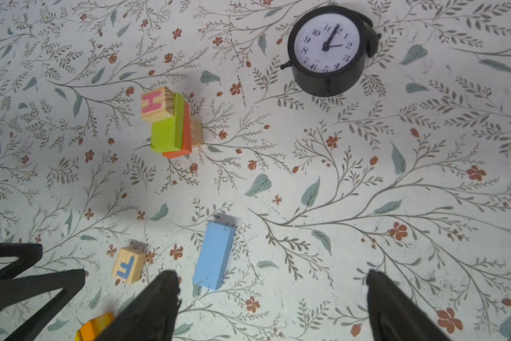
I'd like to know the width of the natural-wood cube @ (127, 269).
1.3 in.
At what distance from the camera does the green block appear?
10.4 in.
